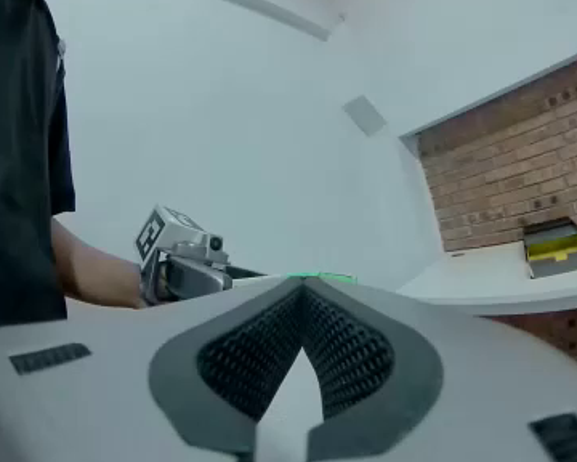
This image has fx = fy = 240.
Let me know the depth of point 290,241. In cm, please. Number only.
87.4
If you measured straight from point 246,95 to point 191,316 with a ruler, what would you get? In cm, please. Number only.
90.4
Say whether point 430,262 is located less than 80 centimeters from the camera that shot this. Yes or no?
No
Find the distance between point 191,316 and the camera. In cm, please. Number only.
8.2
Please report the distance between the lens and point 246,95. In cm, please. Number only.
80.4
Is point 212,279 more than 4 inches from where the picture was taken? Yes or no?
Yes
